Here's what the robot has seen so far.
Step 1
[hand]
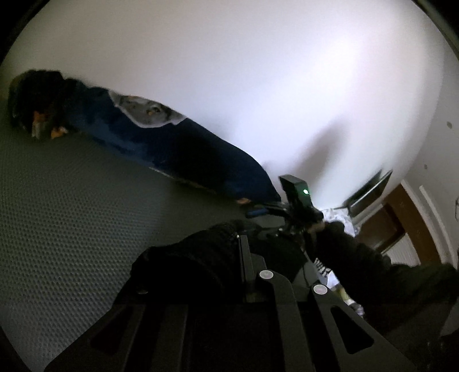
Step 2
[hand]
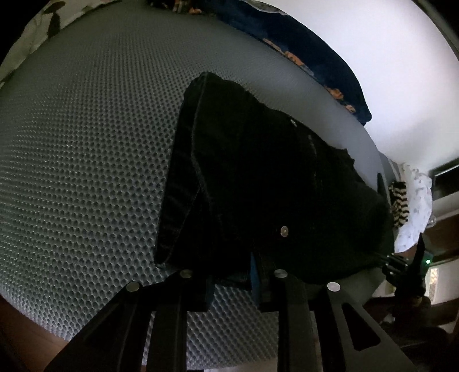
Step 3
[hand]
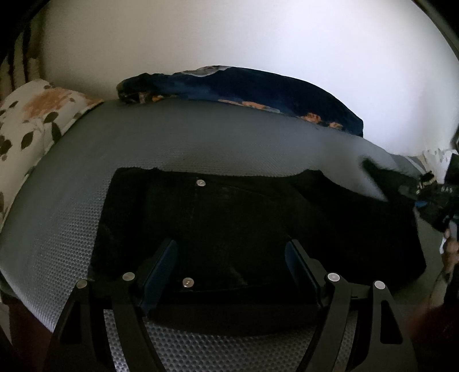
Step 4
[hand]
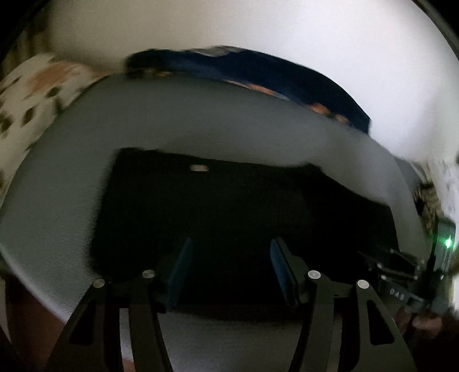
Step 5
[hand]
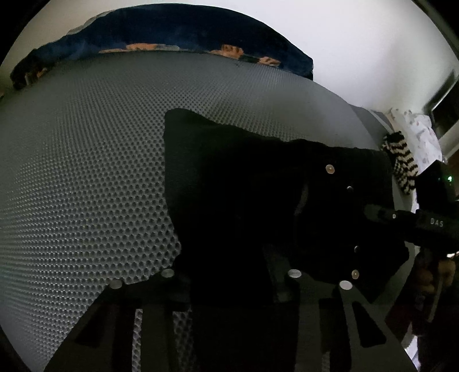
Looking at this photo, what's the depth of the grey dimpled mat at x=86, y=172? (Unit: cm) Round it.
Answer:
12
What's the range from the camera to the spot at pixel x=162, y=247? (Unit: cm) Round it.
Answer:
12
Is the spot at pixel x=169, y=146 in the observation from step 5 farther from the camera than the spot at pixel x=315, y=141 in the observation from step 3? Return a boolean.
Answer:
False
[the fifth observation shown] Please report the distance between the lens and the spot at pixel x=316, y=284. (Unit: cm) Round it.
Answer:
7
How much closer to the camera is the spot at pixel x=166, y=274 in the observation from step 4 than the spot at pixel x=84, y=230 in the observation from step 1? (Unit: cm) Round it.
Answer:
7
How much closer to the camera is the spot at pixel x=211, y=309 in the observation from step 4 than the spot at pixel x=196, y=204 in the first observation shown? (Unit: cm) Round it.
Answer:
21
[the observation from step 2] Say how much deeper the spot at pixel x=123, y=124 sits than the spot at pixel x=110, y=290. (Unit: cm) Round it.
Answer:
4
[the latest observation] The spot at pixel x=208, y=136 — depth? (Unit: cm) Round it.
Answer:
16
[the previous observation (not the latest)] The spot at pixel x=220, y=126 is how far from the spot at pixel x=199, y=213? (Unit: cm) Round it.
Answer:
18
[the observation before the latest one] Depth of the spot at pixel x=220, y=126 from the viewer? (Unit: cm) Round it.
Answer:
31
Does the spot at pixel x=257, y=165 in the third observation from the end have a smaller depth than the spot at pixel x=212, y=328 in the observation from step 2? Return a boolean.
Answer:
False
